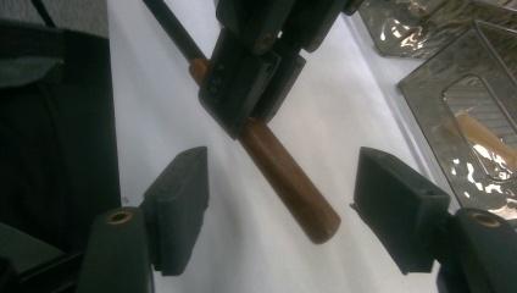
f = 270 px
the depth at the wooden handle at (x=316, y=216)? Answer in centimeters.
10.3 cm
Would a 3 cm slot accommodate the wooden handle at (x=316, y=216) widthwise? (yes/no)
yes
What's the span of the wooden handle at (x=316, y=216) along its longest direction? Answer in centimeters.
5.6 cm
